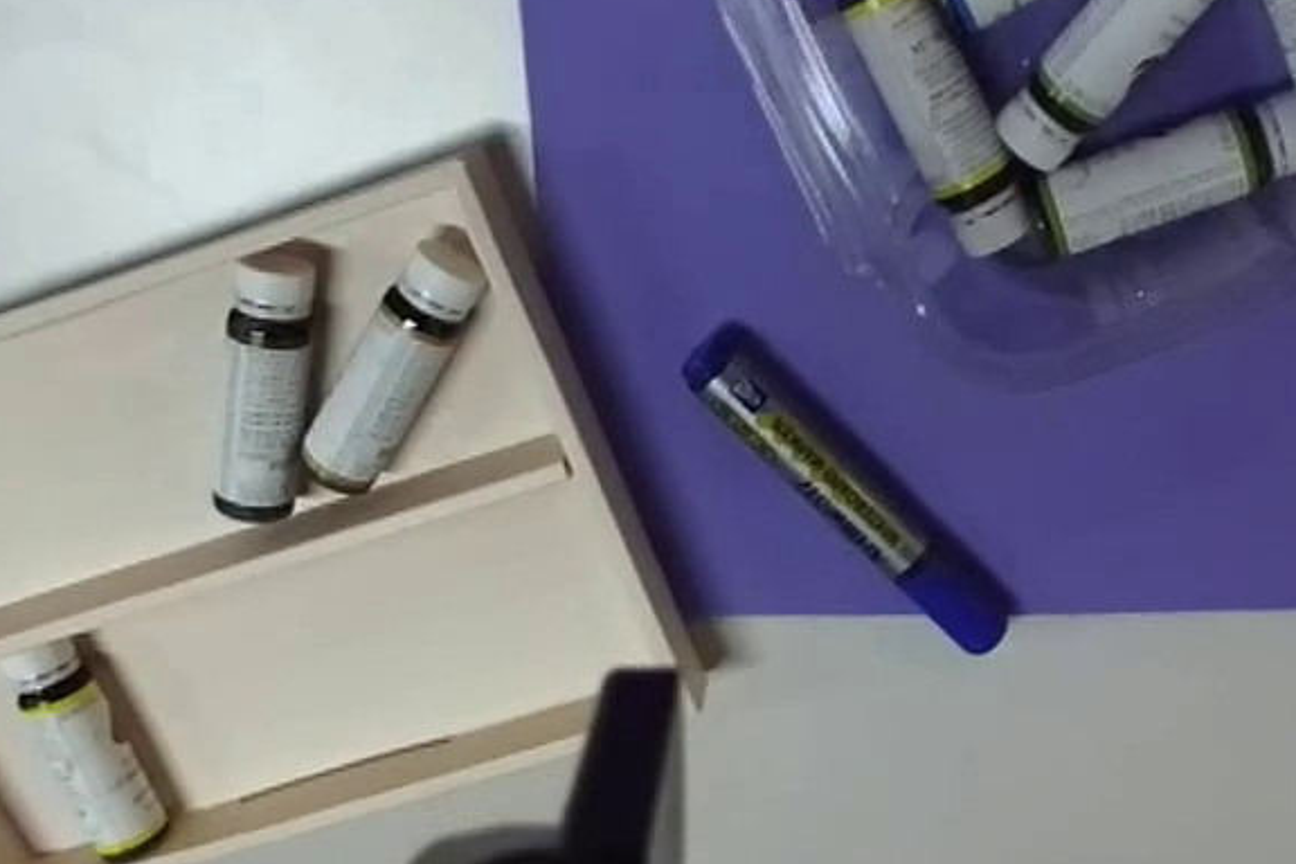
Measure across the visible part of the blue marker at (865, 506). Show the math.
Actual size ≈ 13.0 cm
Endpoints: (701, 342), (1000, 641)
Size in pixels = √((1000 − 701)² + (641 − 342)²) = 423 px
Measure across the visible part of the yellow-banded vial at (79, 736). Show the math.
Actual size ≈ 7.6 cm
Endpoints: (34, 646), (138, 853)
Size in pixels = √((138 − 34)² + (853 − 646)²) = 232 px
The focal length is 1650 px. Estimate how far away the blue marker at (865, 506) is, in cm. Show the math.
Depth = focal length × actual size ÷ size in pixels = 1650 × 13.0 ÷ 423 = 50.7 cm
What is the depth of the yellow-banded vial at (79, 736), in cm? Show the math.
Depth = focal length × actual size ÷ size in pixels = 1650 × 7.6 ÷ 232 = 54.1 cm
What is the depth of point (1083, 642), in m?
0.526
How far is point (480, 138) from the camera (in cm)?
46.5
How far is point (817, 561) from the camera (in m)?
0.515
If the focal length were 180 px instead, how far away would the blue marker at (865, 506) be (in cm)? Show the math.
Depth = focal length × actual size ÷ size in pixels = 180 × 13.0 ÷ 423 = 5.5 cm
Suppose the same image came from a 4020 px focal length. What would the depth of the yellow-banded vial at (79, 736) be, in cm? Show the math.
Depth = focal length × actual size ÷ size in pixels = 4020 × 7.6 ÷ 232 = 131.7 cm
